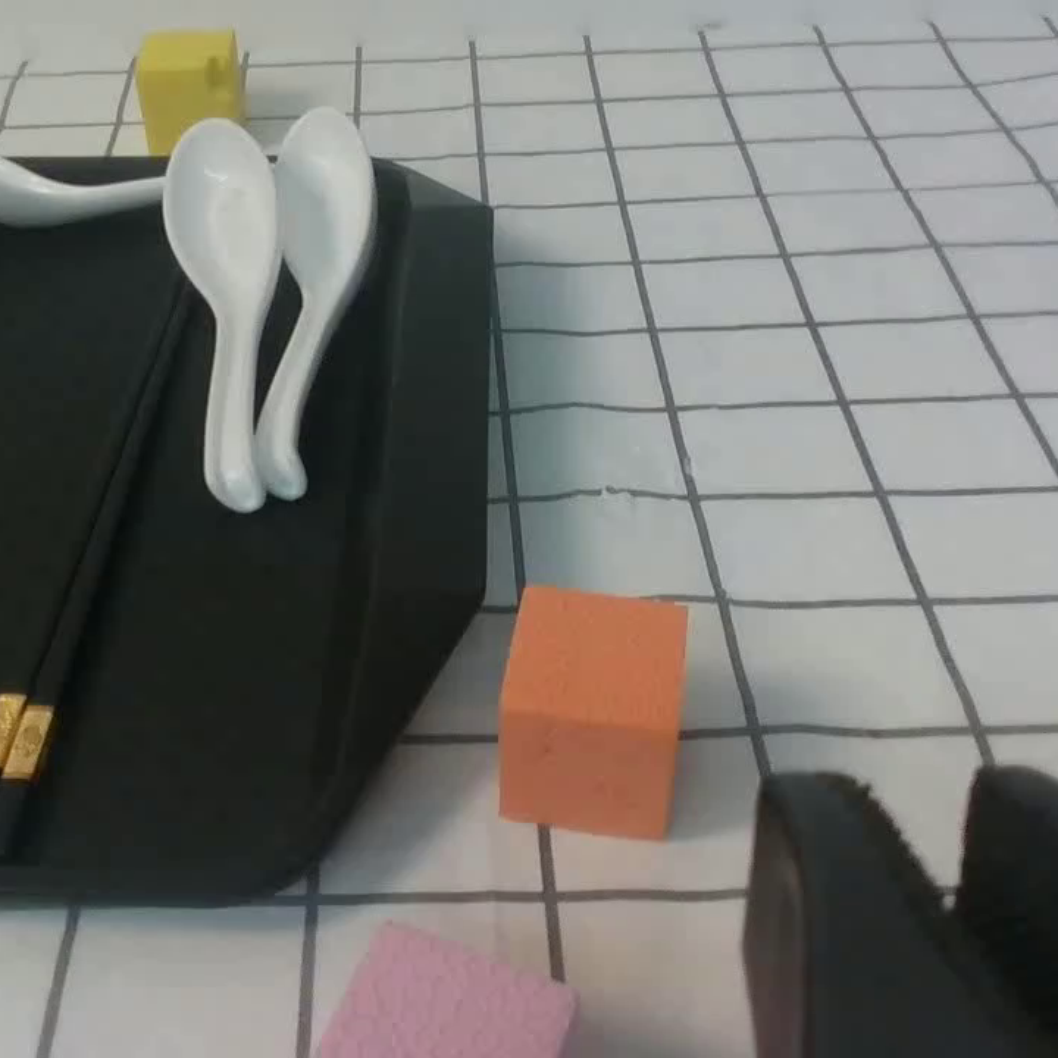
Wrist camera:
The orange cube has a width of 0.03 meters.
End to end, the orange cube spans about 0.05 meters.
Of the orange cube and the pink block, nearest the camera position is the pink block.
